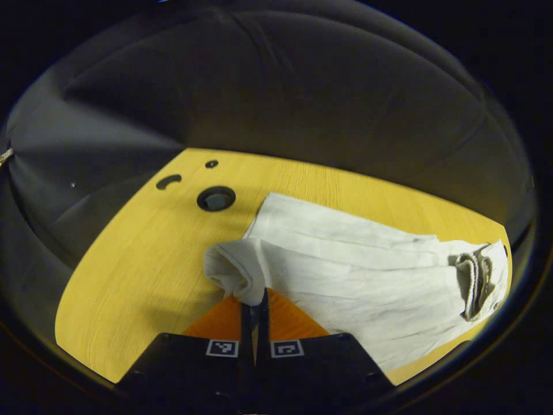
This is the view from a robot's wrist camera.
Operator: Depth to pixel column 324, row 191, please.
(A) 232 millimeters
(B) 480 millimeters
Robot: A
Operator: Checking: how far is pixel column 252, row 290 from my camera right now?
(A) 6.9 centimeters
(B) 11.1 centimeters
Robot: B
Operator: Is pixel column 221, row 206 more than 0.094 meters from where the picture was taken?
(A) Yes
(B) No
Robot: A
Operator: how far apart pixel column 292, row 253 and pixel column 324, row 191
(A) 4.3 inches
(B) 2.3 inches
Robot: A
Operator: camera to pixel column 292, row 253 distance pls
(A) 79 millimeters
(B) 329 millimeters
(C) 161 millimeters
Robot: C
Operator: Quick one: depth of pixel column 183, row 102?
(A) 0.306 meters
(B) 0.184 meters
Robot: B
